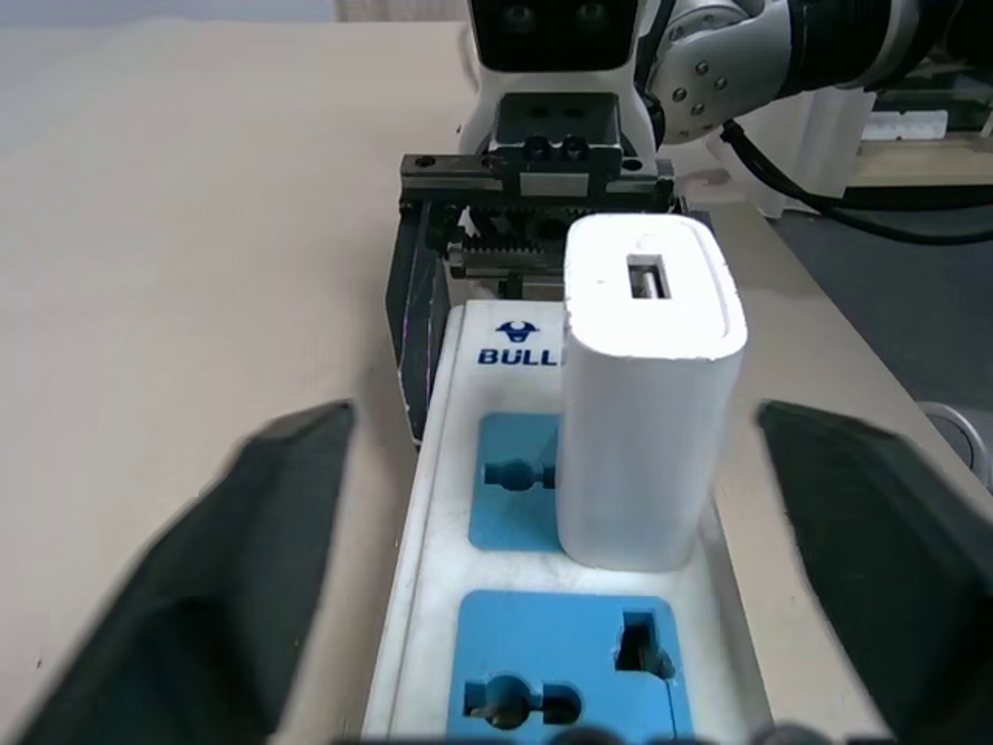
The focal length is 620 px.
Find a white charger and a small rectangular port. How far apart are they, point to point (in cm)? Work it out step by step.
White charger: at (657, 332), depth ≈ 8.8 cm
Small rectangular port: at (646, 275), depth ≈ 10.5 cm
Offset in the image plane ≈ 1.1 cm
Depth offset = 10.5 − 8.8 = 1.7 cm
Distance = √(offset in the image plane² + depth offset²) = √(1.1² + 1.7²) = 2.0 cm
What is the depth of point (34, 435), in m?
0.18
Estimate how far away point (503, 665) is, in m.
0.10
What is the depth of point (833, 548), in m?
0.08
